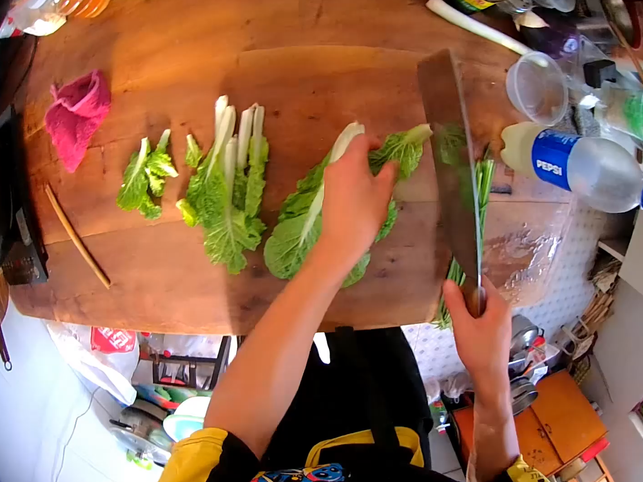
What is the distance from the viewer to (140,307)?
0.44 metres

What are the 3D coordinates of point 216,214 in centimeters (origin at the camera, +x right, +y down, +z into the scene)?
(-13.6, -3.4, 34.1)

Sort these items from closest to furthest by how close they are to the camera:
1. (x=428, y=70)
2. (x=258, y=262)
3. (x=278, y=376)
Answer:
(x=278, y=376)
(x=428, y=70)
(x=258, y=262)

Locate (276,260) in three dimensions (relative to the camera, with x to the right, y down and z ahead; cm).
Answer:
(-6.2, 2.6, 38.1)

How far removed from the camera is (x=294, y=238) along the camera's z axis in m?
0.37

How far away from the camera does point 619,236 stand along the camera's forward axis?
1.16 metres

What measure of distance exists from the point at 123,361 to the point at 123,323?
1.642 ft

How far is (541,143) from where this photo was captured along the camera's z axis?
240mm

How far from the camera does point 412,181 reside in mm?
365

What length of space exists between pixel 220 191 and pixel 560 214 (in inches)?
22.96

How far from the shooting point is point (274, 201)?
36.3 cm

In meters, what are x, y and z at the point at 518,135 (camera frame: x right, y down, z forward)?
(0.260, -0.149, 0.288)

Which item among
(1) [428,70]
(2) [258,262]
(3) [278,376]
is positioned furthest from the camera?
(2) [258,262]

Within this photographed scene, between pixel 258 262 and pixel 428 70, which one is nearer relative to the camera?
pixel 428 70

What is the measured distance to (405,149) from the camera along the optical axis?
302 mm

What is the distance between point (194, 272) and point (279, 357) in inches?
9.81

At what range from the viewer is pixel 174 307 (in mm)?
439

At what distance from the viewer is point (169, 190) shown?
13.86 inches

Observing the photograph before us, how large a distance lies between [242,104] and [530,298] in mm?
640

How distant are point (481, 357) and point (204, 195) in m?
0.37

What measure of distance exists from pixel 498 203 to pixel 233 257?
409 millimetres

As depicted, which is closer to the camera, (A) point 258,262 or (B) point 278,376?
(B) point 278,376
